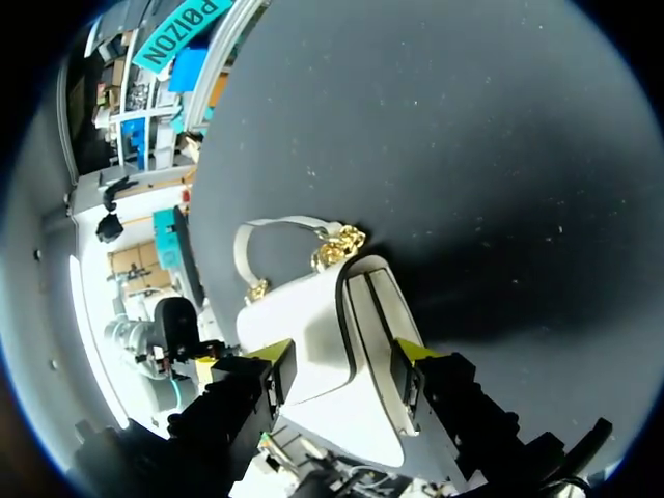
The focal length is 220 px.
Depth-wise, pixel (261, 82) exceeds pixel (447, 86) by 10 cm.
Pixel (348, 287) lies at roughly 11 cm from the camera.
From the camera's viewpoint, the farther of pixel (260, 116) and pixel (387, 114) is pixel (260, 116).
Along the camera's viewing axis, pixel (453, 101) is 8 cm out.
